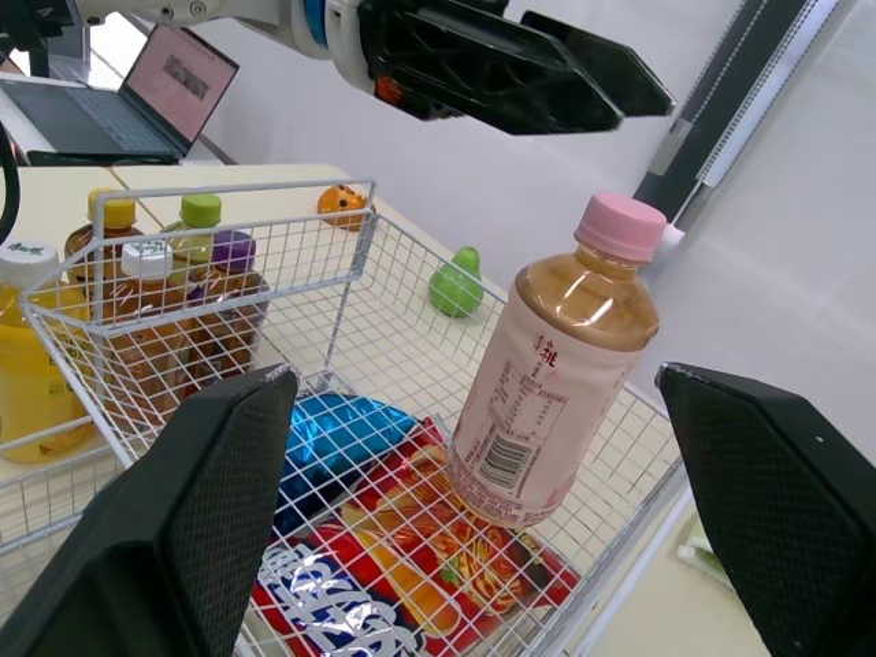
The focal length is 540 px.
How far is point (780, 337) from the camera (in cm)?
68.8
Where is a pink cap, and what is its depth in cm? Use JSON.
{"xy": [622, 226], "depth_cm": 18.5}
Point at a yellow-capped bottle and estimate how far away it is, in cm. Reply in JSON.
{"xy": [37, 400], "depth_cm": 31.5}
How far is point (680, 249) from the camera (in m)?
0.759
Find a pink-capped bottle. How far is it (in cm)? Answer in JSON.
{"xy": [579, 320], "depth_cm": 19.5}
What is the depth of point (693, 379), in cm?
9.2
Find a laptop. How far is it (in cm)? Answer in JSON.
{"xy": [156, 115], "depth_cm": 110.7}
